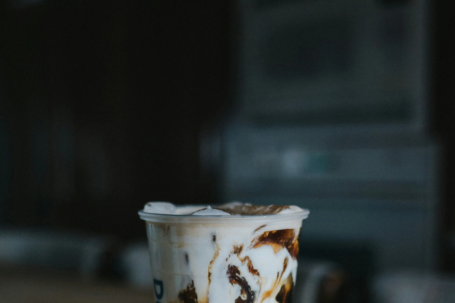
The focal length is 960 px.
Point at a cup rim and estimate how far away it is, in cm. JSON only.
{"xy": [225, 218], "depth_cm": 53.9}
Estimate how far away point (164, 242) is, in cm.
56.0
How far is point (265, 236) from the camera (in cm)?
54.8
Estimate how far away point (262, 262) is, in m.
0.552
